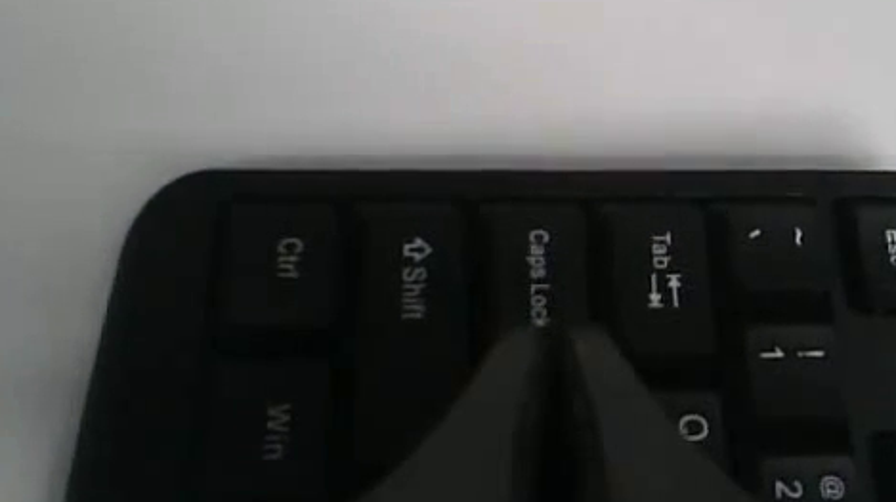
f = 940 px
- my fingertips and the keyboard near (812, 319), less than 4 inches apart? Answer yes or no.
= yes
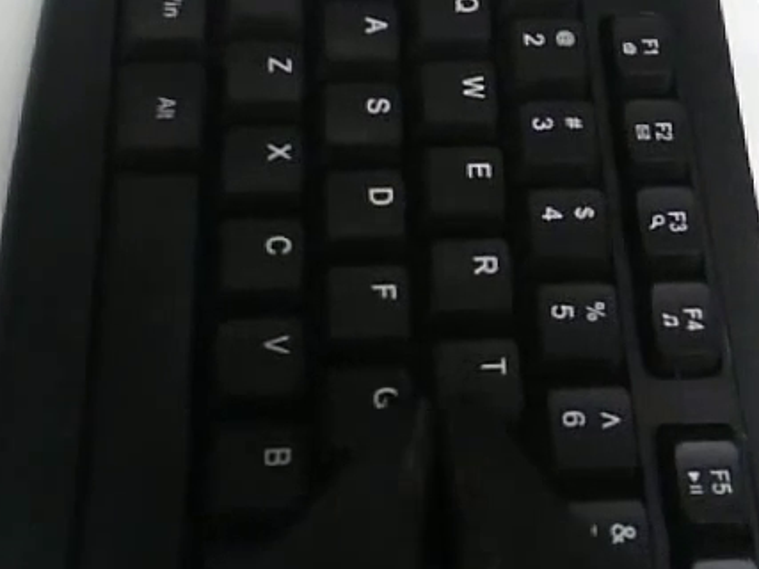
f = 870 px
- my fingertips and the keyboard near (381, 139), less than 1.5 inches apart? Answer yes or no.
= no
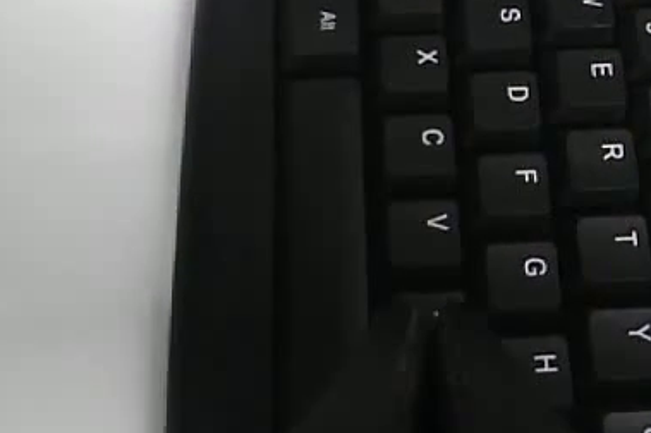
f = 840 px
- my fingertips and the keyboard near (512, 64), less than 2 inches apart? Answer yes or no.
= no
